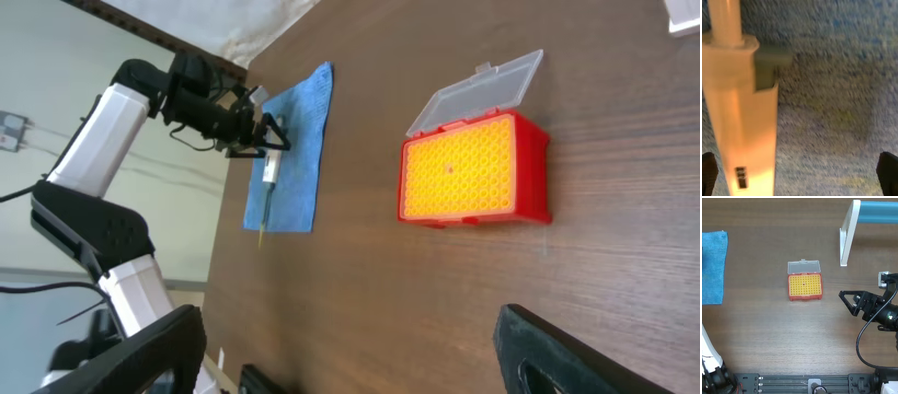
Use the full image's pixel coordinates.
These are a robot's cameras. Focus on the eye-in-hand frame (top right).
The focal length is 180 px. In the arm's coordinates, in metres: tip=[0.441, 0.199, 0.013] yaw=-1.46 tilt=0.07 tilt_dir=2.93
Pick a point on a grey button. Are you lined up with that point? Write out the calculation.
Grey button: pixel (770, 68)
Going straight down, the gripper lands at: (795, 140)
Gap right in the picture ~ -0.009 m
Gap up in the picture ~ 0.051 m
Picture right, in the arm's axes = (cos(yaw), sin(yaw)) = (cos(-1.46), sin(-1.46)) = (0.111, -0.994)
Picture up, in the arm's axes = (-sin(yaw), cos(yaw)) = (0.994, 0.111)
Move = gap right * picture right + gap up * picture up = -0.009 * (0.111, -0.994) + 0.051 * (0.994, 0.111) = (0.050, 0.015) m
Goal = tip + move = (0.441, 0.199) + (0.050, 0.015) = (0.491, 0.214) m
Length of the move = sqrt(0.050**2 + 0.015**2) = 0.052 m
Lined up (within 0.02 m)? 0.052 >= 0.02, so no
